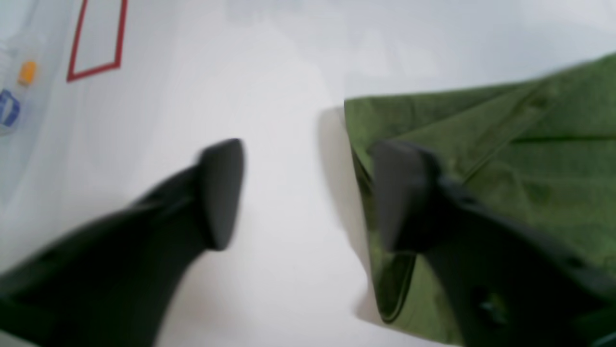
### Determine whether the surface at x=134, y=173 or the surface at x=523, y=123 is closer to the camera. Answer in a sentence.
The surface at x=523, y=123 sits closer.

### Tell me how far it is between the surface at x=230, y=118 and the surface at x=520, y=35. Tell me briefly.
Close to 262 millimetres.

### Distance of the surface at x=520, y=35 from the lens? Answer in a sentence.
The surface at x=520, y=35 sits about 208 millimetres away.

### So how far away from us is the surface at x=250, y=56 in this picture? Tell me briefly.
Maybe 272 millimetres.

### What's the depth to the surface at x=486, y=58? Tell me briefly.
Looks like 210 millimetres.

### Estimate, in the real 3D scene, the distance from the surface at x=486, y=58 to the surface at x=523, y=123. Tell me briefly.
About 62 millimetres.

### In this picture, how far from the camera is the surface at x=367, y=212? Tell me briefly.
201 millimetres or so.

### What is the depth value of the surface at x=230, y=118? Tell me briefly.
Around 262 millimetres.

